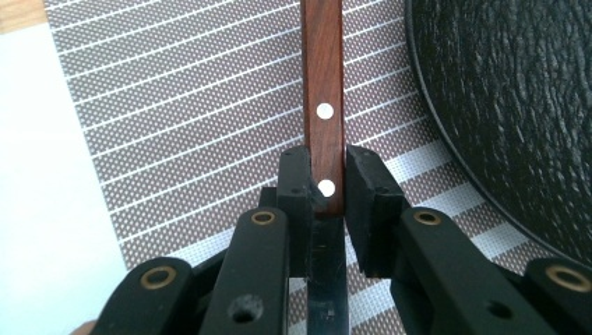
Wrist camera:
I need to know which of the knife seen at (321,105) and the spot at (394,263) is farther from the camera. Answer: The knife seen at (321,105)
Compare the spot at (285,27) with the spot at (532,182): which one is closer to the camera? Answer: The spot at (532,182)
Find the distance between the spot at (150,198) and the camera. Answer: ~12.6 cm
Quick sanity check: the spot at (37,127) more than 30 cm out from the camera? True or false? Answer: False
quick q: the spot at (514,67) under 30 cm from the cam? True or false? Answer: True
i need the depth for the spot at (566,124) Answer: ~13.3 cm
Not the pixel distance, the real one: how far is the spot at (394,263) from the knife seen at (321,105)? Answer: ~5.3 cm
